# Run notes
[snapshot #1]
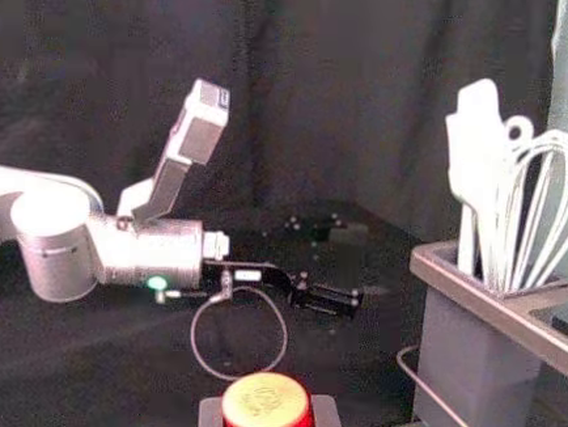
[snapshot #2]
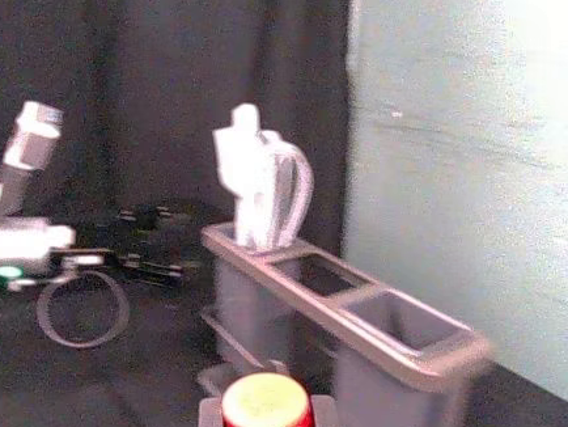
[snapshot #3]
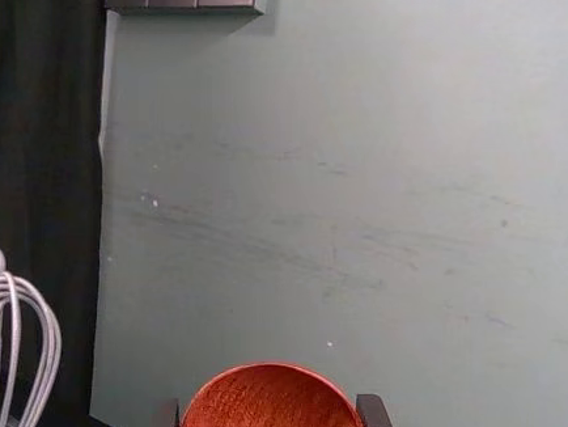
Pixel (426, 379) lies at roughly sixty-six centimetres from the camera.
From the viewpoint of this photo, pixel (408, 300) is sixty-six centimetres away.
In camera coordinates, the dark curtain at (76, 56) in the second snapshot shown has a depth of eighty centimetres.
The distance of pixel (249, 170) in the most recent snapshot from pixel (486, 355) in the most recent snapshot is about thirty-eight centimetres.
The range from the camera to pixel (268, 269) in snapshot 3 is seventy-three centimetres.
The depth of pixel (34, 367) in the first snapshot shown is forty-five centimetres.
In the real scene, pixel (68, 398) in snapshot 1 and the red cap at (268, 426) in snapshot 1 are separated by thirty-five centimetres, point to point.
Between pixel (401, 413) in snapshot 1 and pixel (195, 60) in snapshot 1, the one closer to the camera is pixel (401, 413) in snapshot 1.
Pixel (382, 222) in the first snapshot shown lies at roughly eighty-three centimetres from the camera.
